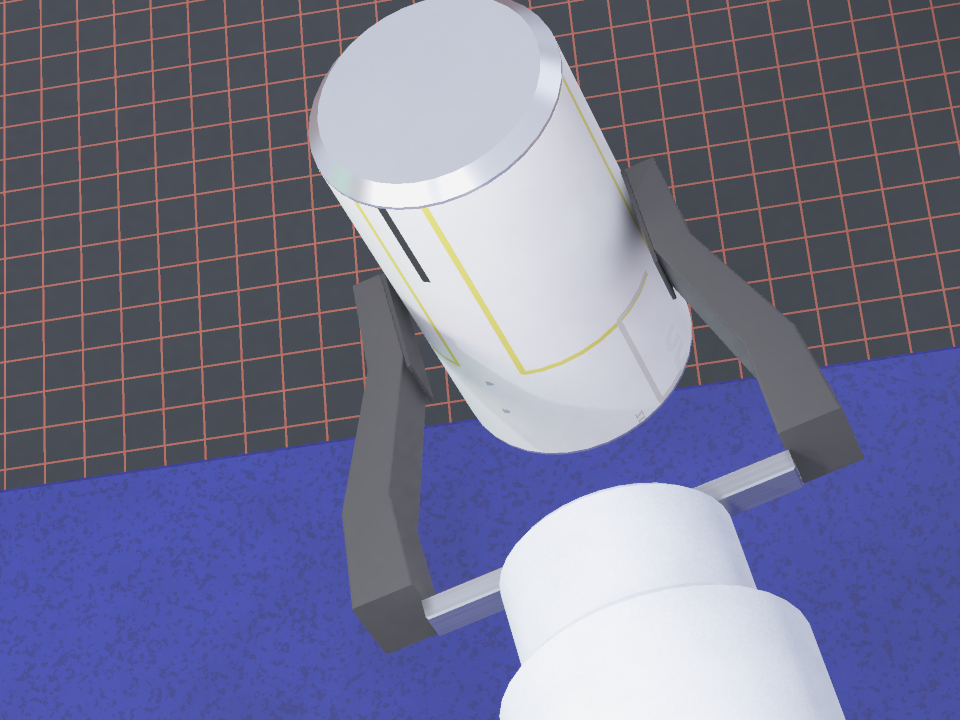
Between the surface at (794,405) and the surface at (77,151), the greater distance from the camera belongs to the surface at (77,151).
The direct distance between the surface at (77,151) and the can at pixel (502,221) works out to 1.40m.
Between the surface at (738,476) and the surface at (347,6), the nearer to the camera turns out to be the surface at (738,476).
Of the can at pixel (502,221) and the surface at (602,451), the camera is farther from the surface at (602,451).
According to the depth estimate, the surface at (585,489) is 0.96m from the camera.
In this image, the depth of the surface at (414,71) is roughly 0.69m.
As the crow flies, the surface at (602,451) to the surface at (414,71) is 0.29m.
